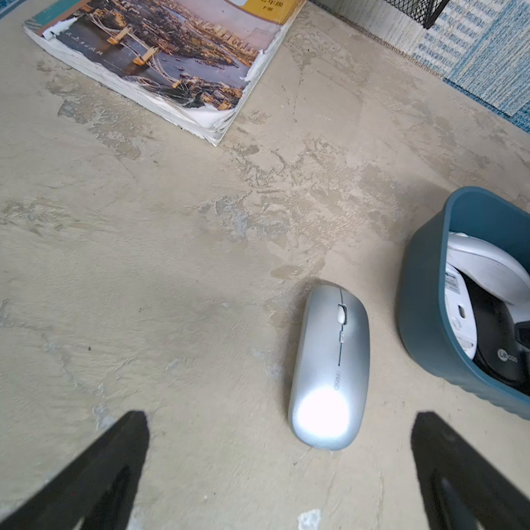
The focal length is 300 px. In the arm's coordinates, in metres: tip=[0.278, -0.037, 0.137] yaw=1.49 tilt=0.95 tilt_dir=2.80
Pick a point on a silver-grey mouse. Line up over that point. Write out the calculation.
Silver-grey mouse: pixel (331, 369)
Going straight down, the gripper lands at: (225, 415)
Gap right in the picture: about 0.065 m
Gap up in the picture: about 0.026 m
Picture right, in the arm's axes = (cos(yaw), sin(yaw)) = (cos(1.49), sin(1.49)) = (0.081, 0.997)
Picture up, in the arm's axes = (-sin(yaw), cos(yaw)) = (-0.997, 0.081)
Move = gap right * picture right + gap up * picture up = 0.065 * (0.081, 0.997) + 0.026 * (-0.997, 0.081) = (-0.021, 0.067) m
New position = tip + move = (0.278, -0.037) + (-0.021, 0.067) = (0.257, 0.030) m
Distance to move = sqrt((-0.021)^2 + 0.067^2) = 0.070 m
Lined up before moving (within 0.02 m)? 0.070 >= 0.02, so no
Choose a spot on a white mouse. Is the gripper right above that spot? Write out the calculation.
White mouse: pixel (493, 269)
Going straight down, the gripper lands at: (225, 415)
Gap right in the picture: about 0.219 m
Gap up in the picture: about 0.106 m
Picture right, in the arm's axes = (cos(yaw), sin(yaw)) = (cos(1.49), sin(1.49)) = (0.081, 0.997)
Picture up, in the arm's axes = (-sin(yaw), cos(yaw)) = (-0.997, 0.081)
Move = gap right * picture right + gap up * picture up = 0.219 * (0.081, 0.997) + 0.106 * (-0.997, 0.081) = (-0.088, 0.227) m
New position = tip + move = (0.278, -0.037) + (-0.088, 0.227) = (0.190, 0.190) m
Distance to move = sqrt((-0.088)^2 + 0.227^2) = 0.243 m
Lined up (within 0.02 m)? 0.243 >= 0.02, so no
